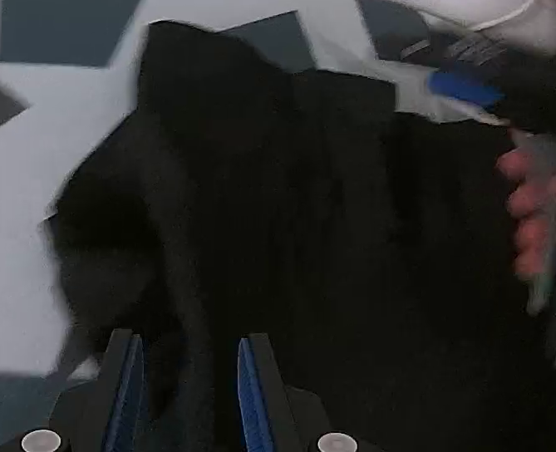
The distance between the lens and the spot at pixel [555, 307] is 22 cm.
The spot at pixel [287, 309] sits 22 cm from the camera.
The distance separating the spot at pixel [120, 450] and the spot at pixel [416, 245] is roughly 22 cm.
